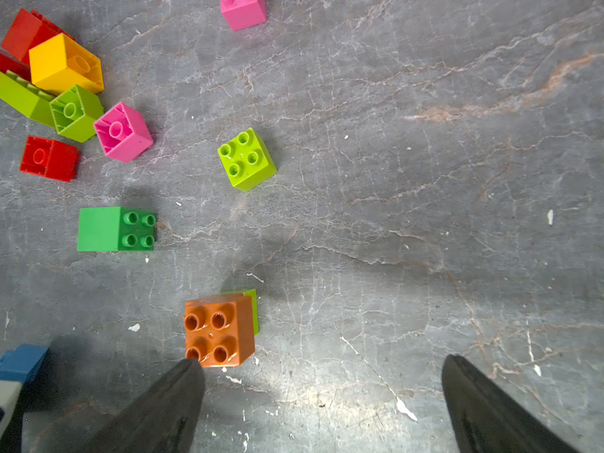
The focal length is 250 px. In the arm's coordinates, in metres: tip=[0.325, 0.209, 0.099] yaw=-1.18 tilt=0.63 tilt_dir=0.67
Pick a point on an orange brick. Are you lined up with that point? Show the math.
Orange brick: pixel (218, 316)
Going straight down, the gripper lands at: (348, 319)
Offset right in the image ≈ -0.065 m
Offset up in the image ≈ 0.011 m
Image right, in the arm's axes = (cos(yaw), sin(yaw)) = (cos(-1.18), sin(-1.18)) = (0.381, -0.925)
Image up, in the arm's axes = (-sin(yaw), cos(yaw)) = (0.925, 0.381)
Move = offset right × image right + offset up × image up = -0.065 × (0.381, -0.925) + 0.011 × (0.925, 0.381) = (-0.015, 0.064) m
Goal = tip + move = (0.325, 0.209) + (-0.015, 0.064) = (0.310, 0.273) m
Length of the move = √((-0.015)² + 0.064²) = 0.066 m
Lined up (within 0.02 m)? 0.066 ≥ 0.02, so no
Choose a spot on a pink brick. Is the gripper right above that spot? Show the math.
Pink brick: pixel (122, 131)
Going straight down, the gripper lands at: (348, 319)
Offset right in the image ≈ -0.182 m
Offset up in the image ≈ 0.138 m
Image right, in the arm's axes = (cos(yaw), sin(yaw)) = (cos(-1.18), sin(-1.18)) = (0.381, -0.925)
Image up, in the arm's axes = (-sin(yaw), cos(yaw)) = (0.925, 0.381)
Move = offset right × image right + offset up × image up = -0.182 × (0.381, -0.925) + 0.138 × (0.925, 0.381) = (0.058, 0.221) m
Goal = tip + move = (0.325, 0.209) + (0.058, 0.221) = (0.383, 0.430) m
Length of the move = √(0.058² + 0.221²) = 0.228 m
Lined up (within 0.02 m)? 0.228 ≥ 0.02, so no
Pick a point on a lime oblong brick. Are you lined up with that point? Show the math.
Lime oblong brick: pixel (245, 157)
Going straight down, the gripper lands at: (348, 319)
Offset right in the image ≈ -0.072 m
Offset up in the image ≈ 0.110 m
Image right, in the arm's axes = (cos(yaw), sin(yaw)) = (cos(-1.18), sin(-1.18)) = (0.381, -0.925)
Image up, in the arm's axes = (-sin(yaw), cos(yaw)) = (0.925, 0.381)
Move = offset right × image right + offset up × image up = -0.072 × (0.381, -0.925) + 0.110 × (0.925, 0.381) = (0.074, 0.109) m
Goal = tip + move = (0.325, 0.209) + (0.074, 0.109) = (0.399, 0.318) m
Length of the move = √(0.074² + 0.109²) = 0.132 m
Lined up (within 0.02 m)? 0.132 ≥ 0.02, so no
